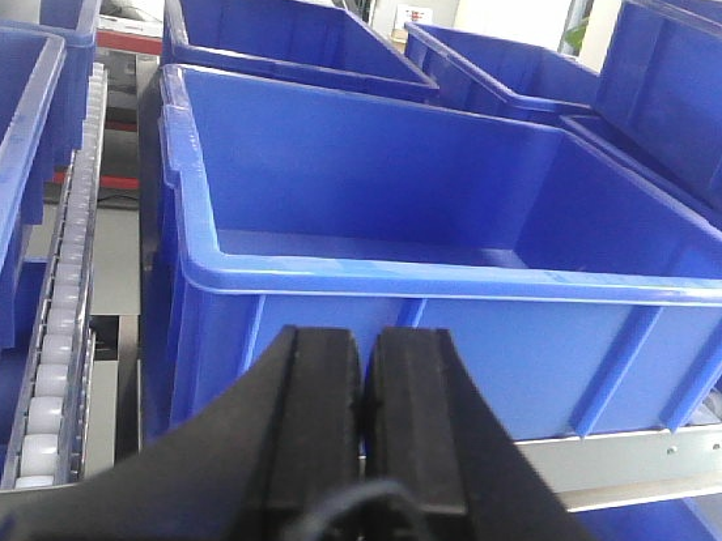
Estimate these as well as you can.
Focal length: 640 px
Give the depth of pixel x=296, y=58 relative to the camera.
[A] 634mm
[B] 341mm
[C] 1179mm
[C] 1179mm
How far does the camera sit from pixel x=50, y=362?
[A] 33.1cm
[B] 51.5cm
[B] 51.5cm
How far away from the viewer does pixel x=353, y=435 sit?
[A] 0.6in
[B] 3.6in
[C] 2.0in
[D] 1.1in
[B] 3.6in
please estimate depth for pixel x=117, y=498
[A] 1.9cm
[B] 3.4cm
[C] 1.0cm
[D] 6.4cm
[D] 6.4cm
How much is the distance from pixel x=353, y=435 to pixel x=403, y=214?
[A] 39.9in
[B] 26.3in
[B] 26.3in
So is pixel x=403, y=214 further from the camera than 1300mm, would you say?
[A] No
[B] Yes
[A] No
